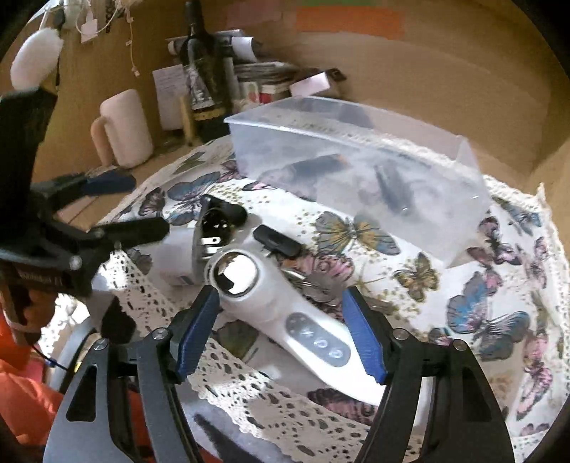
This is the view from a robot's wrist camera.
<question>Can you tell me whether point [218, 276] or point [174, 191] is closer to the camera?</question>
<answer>point [218, 276]</answer>
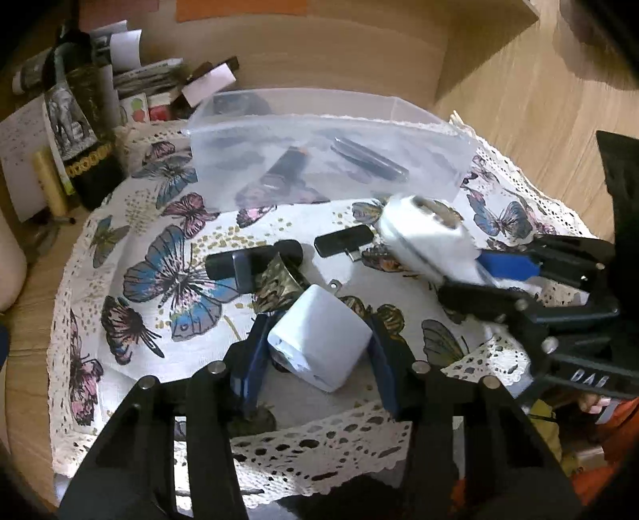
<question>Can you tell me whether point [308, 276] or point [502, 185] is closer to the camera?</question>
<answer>point [308, 276]</answer>
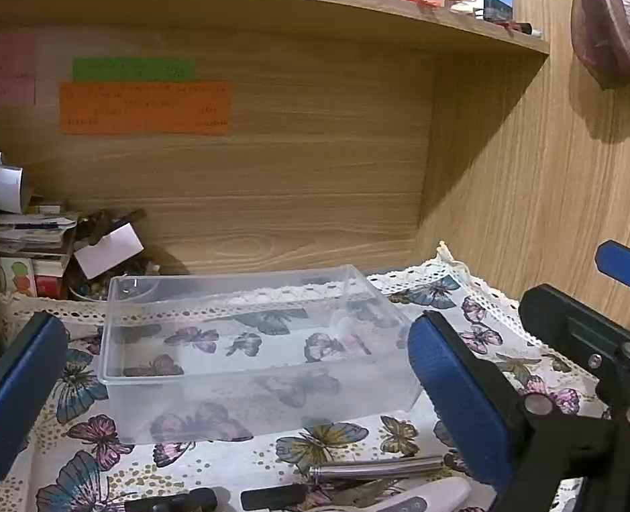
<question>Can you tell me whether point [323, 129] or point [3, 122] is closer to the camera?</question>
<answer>point [3, 122]</answer>
